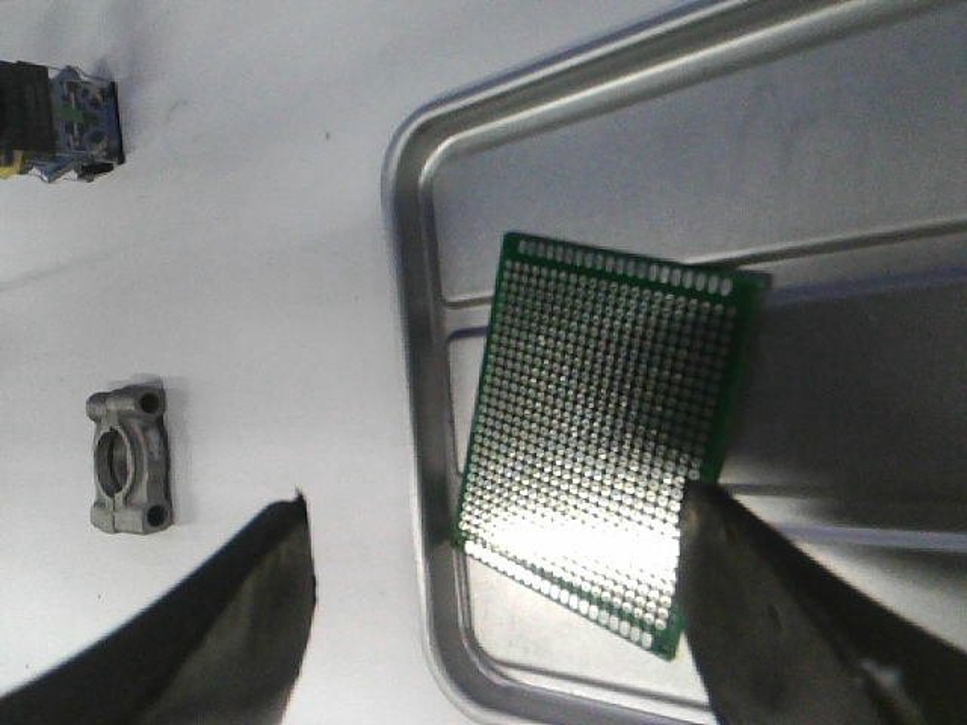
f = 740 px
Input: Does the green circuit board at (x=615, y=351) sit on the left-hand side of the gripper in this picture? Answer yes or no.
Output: no
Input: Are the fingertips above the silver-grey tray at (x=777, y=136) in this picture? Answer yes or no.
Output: No.
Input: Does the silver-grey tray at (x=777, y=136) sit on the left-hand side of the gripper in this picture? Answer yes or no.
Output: no
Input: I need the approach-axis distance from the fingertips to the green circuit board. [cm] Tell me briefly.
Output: Estimated 4.9cm.
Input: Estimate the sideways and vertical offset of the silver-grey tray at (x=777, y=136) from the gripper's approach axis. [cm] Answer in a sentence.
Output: It's 5.1cm right and 5.8cm up.
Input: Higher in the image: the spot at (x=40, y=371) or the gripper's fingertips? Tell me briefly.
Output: In the image, the spot at (x=40, y=371) appears higher than the gripper's fingertips.
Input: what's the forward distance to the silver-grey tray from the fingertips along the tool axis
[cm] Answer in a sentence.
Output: The silver-grey tray is 4.4cm ahead.
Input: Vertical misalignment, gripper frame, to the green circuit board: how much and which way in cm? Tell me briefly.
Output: 1.5cm up relative to the gripper axis.
